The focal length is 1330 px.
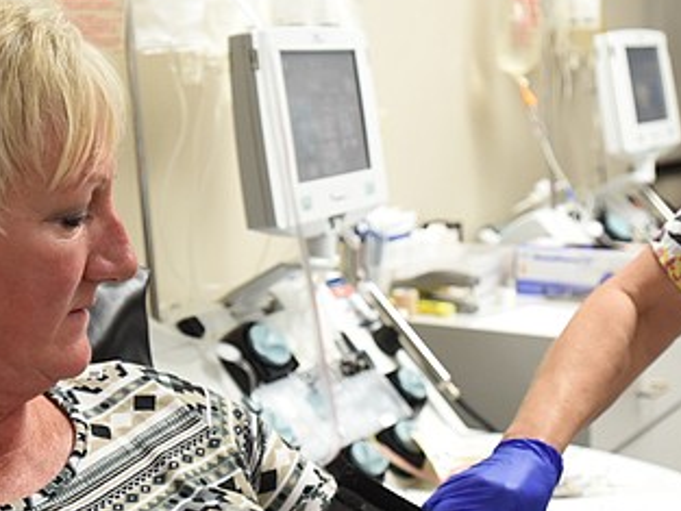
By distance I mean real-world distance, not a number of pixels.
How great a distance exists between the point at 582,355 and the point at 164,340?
0.63m

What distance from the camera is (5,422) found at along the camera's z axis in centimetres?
107

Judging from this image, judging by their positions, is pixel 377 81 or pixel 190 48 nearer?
pixel 190 48

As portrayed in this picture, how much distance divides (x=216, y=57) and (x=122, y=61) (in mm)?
197

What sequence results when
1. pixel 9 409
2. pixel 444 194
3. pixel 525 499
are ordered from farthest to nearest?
pixel 444 194 → pixel 525 499 → pixel 9 409

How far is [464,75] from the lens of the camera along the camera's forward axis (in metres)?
2.94

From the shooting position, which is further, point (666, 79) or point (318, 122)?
point (666, 79)

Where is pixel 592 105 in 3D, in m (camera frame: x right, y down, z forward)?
(0.65, -0.39, 3.41)

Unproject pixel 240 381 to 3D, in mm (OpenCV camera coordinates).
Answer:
(-135, 172, 1823)

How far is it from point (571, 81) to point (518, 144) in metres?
0.22

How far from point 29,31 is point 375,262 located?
1.31m

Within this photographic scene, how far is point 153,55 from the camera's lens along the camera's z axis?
79.1 inches

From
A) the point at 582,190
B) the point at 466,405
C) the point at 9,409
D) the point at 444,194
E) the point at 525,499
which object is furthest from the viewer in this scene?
the point at 582,190

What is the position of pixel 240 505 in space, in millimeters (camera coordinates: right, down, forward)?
(-86, 217, 1161)

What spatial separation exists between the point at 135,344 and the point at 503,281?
1.35 meters

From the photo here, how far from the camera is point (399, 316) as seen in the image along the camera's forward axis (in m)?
2.05

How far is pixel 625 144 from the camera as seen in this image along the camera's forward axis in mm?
3083

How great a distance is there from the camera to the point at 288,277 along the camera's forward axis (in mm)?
2013

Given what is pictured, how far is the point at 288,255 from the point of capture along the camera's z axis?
7.85 feet

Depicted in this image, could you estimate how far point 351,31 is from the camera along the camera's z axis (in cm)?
207

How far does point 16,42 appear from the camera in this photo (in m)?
1.01

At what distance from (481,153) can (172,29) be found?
1304mm
